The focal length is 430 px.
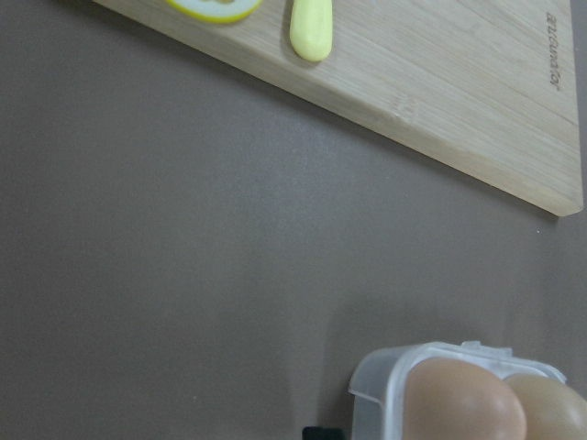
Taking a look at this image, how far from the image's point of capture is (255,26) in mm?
201

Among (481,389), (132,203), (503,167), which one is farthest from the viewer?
(503,167)

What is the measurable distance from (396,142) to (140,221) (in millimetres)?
146

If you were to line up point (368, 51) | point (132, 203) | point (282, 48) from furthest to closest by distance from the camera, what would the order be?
point (368, 51) → point (282, 48) → point (132, 203)

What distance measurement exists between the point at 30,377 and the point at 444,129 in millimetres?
223

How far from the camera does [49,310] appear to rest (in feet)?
0.501

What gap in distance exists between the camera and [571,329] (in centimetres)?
26.3

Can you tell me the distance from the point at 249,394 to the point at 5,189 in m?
0.122

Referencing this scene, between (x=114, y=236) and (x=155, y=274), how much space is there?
0.071 ft

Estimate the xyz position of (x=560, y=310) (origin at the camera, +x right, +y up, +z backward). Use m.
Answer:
(0.165, -0.054, -0.263)

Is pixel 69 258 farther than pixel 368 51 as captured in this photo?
No

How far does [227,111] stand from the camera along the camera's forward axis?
0.667 ft

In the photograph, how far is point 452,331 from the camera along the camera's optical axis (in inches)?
8.83

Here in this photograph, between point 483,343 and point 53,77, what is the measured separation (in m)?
0.244

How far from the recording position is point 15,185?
159 millimetres

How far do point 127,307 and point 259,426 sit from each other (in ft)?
0.232

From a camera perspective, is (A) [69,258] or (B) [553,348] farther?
(B) [553,348]

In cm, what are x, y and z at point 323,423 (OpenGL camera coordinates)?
(1.3, -8.6, -18.2)

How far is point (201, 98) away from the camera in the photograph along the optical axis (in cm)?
20.0

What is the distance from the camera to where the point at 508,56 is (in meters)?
0.282

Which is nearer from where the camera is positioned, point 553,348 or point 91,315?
point 91,315

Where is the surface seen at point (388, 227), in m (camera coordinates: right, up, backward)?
(0.050, -0.003, -0.225)

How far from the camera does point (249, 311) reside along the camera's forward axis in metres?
0.183
